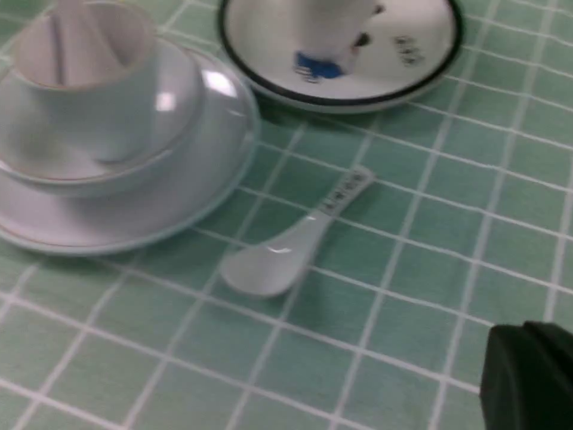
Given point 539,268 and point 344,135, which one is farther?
point 344,135

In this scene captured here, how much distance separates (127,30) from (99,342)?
0.17m

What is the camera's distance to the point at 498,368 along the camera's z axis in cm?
10.2

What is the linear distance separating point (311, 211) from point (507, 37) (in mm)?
245

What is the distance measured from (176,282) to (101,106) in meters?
0.10

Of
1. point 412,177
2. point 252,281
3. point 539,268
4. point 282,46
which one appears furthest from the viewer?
point 282,46

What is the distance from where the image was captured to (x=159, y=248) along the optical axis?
13.03 inches

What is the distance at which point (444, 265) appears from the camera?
0.33 m

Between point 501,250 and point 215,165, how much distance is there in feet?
0.62

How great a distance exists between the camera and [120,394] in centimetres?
27.9

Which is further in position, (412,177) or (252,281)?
(412,177)

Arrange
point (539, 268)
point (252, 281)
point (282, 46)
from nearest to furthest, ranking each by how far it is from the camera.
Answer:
point (252, 281) < point (539, 268) < point (282, 46)

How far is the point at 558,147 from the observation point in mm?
380

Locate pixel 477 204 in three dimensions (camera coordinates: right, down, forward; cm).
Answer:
(12.7, -0.7, 35.1)

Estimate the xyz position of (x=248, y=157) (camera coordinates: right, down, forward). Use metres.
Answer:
(-0.024, -0.037, 0.347)

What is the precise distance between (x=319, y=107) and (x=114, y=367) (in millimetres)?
208

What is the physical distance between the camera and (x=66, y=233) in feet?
1.05

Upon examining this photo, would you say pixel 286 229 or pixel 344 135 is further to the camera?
pixel 344 135

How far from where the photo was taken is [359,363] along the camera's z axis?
28.8cm

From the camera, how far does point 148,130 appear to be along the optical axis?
333mm

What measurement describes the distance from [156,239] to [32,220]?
76 mm

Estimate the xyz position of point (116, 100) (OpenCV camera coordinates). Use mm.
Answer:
(-89, -60, 294)

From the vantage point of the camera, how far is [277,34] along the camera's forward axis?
0.44m
